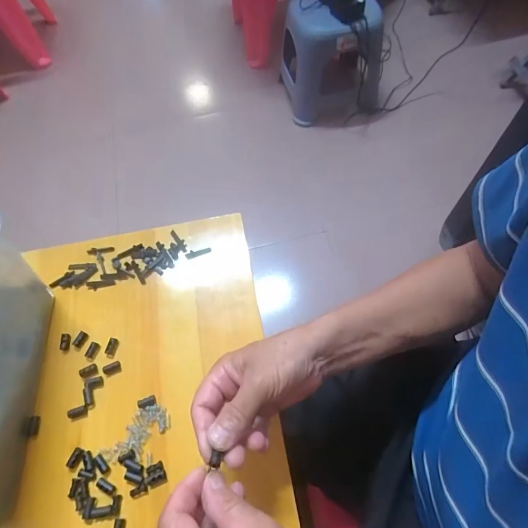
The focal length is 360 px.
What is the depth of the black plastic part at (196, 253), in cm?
47.8
